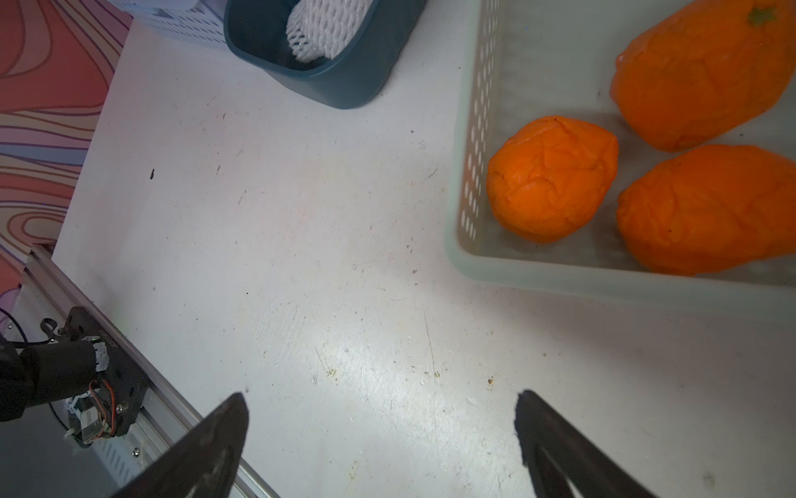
the green basket at pixel (473, 129) left-right offset (meters; positive means right): 0.05
the green basket at pixel (473, 129) above/below tool axis (wrist cam) (meters; use signs: + is down): -0.07
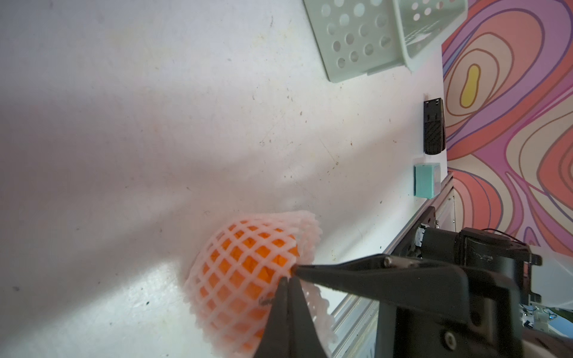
the small bright orange fruit at pixel (253, 268) left-right offset (meters; use signs: + is right): -0.02
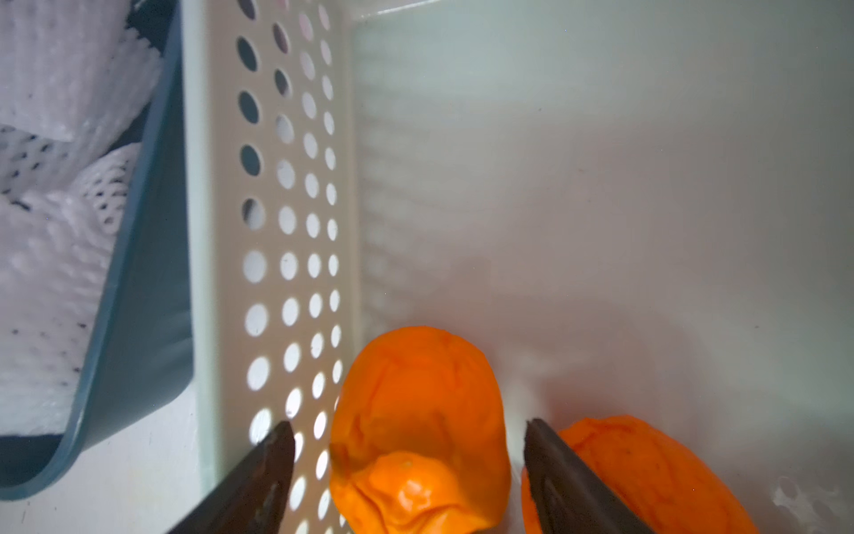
the basket at pixel (277, 185) left-right offset (meters; use signs: + is right): -0.05
